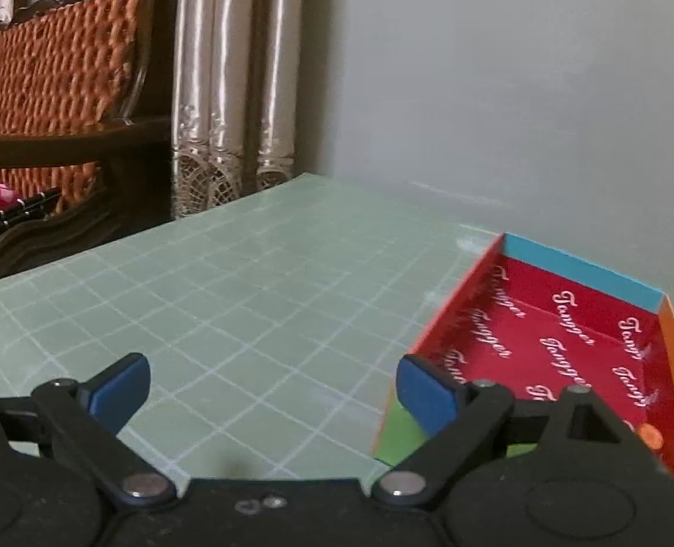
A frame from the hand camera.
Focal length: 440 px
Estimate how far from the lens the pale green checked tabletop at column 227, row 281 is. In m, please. 0.339
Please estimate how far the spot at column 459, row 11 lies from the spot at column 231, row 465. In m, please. 0.599
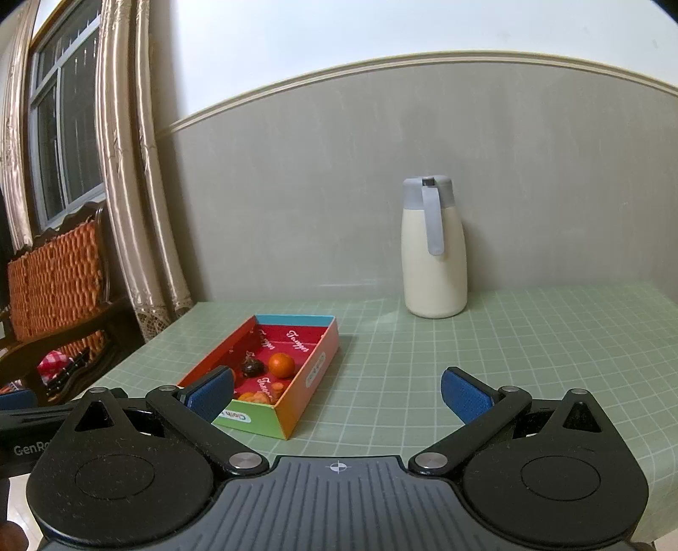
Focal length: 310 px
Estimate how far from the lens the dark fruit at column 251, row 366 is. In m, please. 0.482
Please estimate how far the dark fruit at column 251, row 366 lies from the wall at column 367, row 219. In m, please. 0.414
